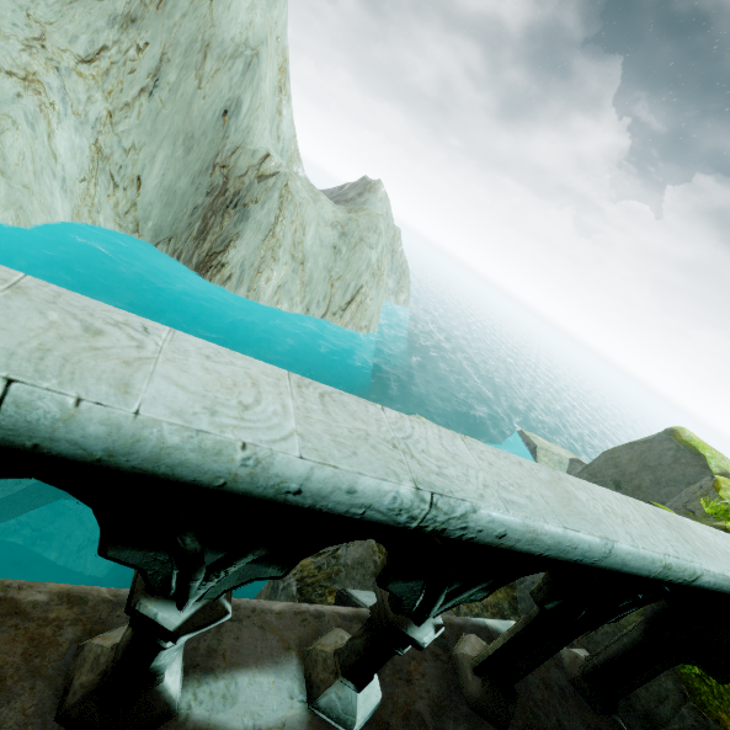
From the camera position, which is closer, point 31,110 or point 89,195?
point 31,110

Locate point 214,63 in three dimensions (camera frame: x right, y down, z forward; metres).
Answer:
(-6.79, -13.60, 17.45)

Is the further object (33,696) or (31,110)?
(31,110)

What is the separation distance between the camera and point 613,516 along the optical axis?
59.4 inches

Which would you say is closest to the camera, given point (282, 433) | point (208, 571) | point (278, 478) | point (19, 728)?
point (278, 478)

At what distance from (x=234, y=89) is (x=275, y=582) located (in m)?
20.6

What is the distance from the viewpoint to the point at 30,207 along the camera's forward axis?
46.4ft

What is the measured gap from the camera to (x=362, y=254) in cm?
2383

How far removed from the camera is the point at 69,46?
15.2 metres

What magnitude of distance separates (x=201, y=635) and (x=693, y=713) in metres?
2.88

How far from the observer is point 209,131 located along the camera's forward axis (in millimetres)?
18129

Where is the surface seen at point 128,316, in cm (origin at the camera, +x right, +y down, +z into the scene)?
(-52, -11, 85)

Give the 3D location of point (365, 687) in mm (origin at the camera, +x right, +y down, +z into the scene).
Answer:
(-2, 1367, 1687)

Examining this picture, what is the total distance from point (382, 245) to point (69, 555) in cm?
2125

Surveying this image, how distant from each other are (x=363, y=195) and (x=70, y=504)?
30.0 meters

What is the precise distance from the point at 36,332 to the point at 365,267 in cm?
2428

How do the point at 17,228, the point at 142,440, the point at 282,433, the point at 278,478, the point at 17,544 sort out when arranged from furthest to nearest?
1. the point at 17,228
2. the point at 17,544
3. the point at 282,433
4. the point at 278,478
5. the point at 142,440

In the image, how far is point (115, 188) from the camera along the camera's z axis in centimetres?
1751

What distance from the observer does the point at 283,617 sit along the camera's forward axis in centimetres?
186

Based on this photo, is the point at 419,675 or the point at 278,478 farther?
the point at 419,675

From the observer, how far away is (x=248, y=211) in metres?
18.8

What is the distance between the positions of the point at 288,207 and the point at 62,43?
10.3 meters

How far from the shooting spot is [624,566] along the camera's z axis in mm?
1363
